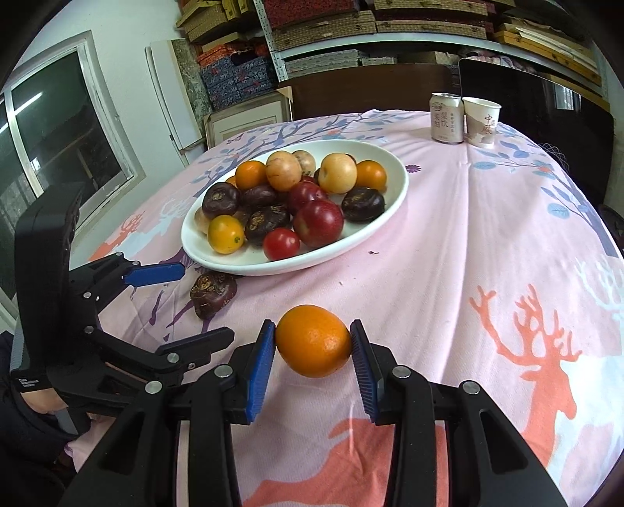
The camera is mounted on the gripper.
Input: Splitting the image with a vertical line between the small red tomato @ (280, 243) and the paper cup, is the small red tomato @ (280, 243) in the right or left part?
Output: left
Input: Which side of the image is free of the paper cup, right or left?
Output: left
Input: If a fog effect that thickens with distance were added to this image, which of the paper cup or the round orange fruit @ (312, 340) would look more washed out?
Output: the paper cup
Input: If this photo were flipped upside down, would the small red tomato @ (280, 243) appear below the paper cup?
Output: no
